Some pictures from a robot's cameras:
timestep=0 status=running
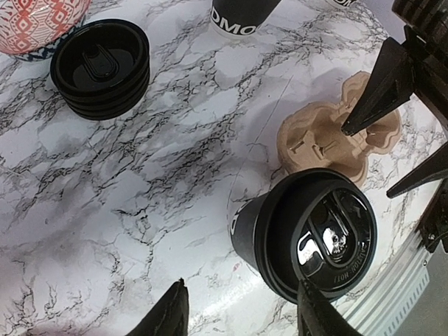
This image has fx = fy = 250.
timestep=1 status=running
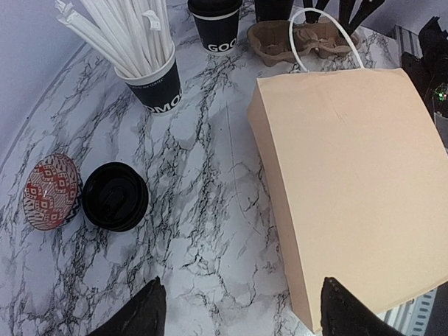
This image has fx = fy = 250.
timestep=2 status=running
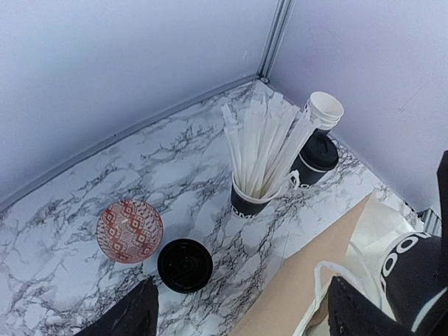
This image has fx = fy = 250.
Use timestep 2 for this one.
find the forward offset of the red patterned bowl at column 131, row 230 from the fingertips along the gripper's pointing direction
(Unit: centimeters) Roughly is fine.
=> 27 centimetres
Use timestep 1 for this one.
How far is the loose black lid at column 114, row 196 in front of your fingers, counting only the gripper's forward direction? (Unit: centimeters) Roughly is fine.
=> 20 centimetres
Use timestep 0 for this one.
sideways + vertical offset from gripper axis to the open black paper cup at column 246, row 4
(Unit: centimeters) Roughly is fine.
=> 1 centimetre to the right, 14 centimetres up
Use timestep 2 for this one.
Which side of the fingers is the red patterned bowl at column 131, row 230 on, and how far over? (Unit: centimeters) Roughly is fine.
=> 20 centimetres to the left
